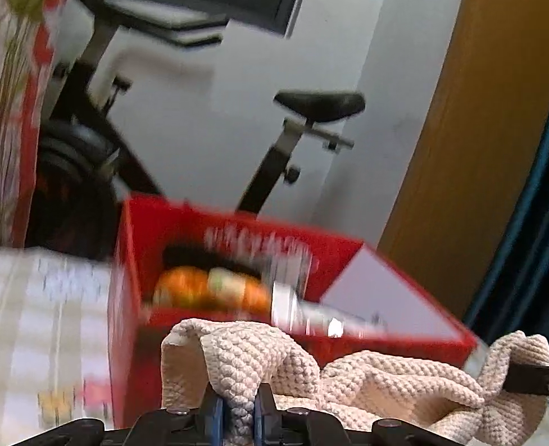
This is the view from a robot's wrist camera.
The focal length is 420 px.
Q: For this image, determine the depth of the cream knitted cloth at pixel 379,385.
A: Roughly 17.0 cm from the viewpoint.
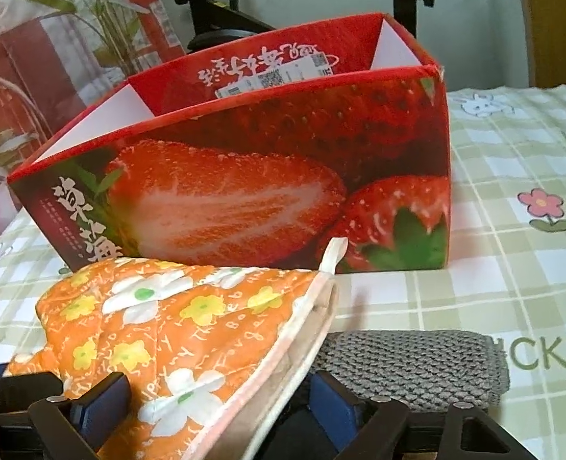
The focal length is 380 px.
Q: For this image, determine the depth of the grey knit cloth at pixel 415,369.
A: Roughly 13.3 cm from the viewpoint.
